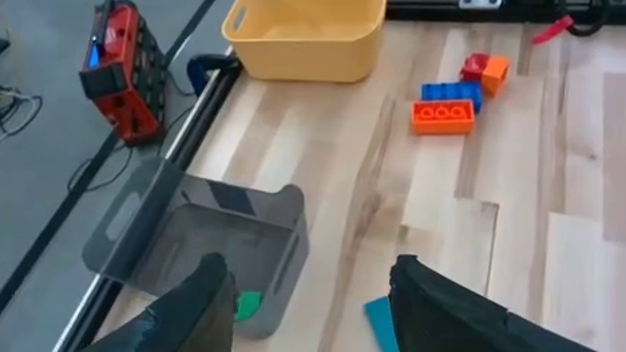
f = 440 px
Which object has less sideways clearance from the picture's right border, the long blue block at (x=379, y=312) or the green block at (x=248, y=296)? the long blue block
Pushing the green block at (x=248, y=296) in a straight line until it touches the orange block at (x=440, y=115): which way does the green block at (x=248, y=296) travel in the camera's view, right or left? right
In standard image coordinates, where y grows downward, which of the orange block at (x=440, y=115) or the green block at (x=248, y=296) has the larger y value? the green block
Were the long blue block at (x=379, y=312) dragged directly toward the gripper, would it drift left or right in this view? left
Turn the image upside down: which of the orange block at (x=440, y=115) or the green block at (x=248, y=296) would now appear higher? the green block
